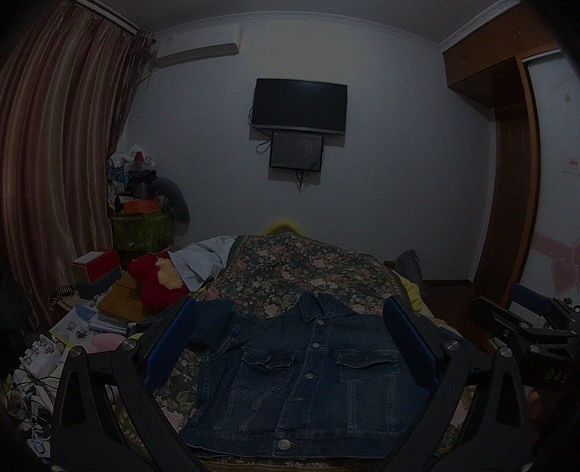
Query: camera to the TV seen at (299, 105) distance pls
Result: The TV seen at (299, 105) sits about 152.8 cm away.
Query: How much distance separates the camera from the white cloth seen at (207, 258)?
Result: Looks like 88.3 cm.
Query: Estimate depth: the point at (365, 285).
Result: Depth: 74.4 cm.
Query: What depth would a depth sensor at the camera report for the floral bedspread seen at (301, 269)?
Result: It's roughly 94.5 cm from the lens.
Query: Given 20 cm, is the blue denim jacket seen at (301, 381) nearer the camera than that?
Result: No.
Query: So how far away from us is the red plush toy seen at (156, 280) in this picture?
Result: Around 64.4 cm.
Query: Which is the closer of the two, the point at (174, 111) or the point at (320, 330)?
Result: The point at (320, 330) is nearer the lens.
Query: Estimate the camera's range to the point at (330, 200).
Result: Depth: 177.4 cm.
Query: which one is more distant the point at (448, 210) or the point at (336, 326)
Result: the point at (448, 210)
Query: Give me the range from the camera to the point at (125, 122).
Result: It's roughly 153.9 cm from the lens.
